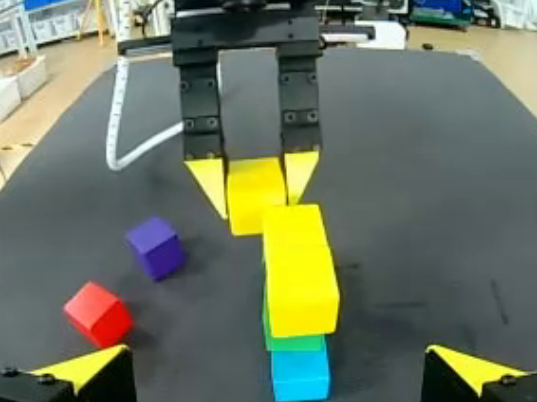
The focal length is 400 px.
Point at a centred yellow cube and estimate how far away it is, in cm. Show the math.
Pixel: (253, 179)
Opposite edges: (253, 159), (258, 233)
Apparent size = √((258 − 253)² + (233 − 159)²) = 74 px
Real size ≈ 4.1 cm
Depth = focal length × real size / apparent size = 400 × 4.1 / 74 = 22.2 cm
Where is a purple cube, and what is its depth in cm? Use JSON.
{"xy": [156, 243], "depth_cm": 27.4}
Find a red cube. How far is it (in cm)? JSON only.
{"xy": [97, 311], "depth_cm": 22.9}
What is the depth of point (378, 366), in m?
0.23
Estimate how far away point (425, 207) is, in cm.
34.0
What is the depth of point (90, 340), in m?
0.24
